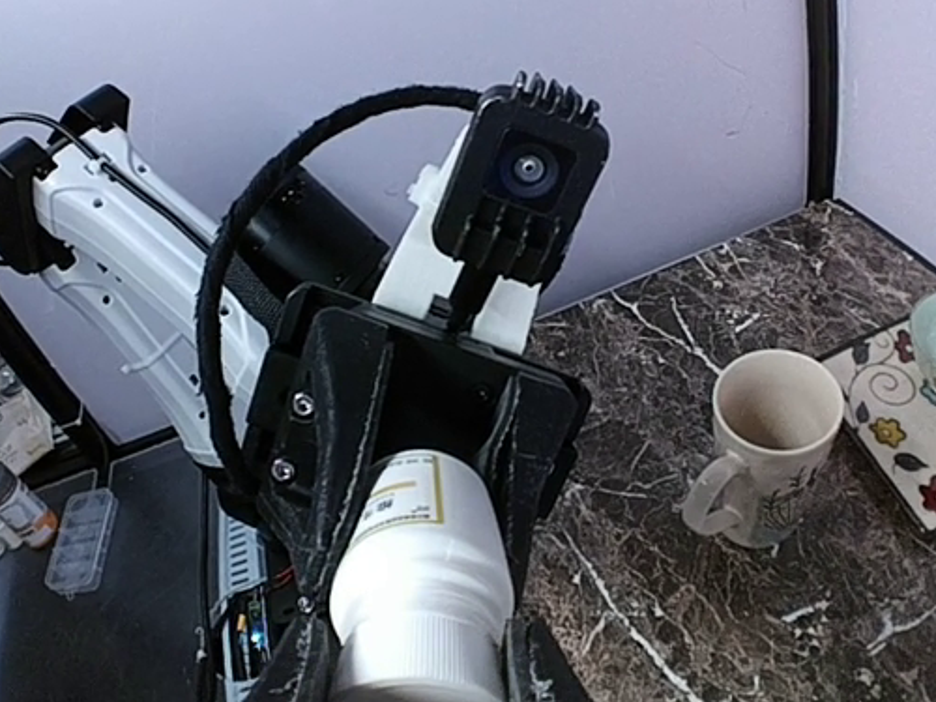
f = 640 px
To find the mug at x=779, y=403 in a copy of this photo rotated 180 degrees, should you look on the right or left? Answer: left
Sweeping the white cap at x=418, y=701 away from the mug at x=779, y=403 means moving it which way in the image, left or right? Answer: left
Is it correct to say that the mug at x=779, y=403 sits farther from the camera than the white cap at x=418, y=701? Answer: yes
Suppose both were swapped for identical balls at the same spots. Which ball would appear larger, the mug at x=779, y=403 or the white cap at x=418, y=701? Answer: the white cap
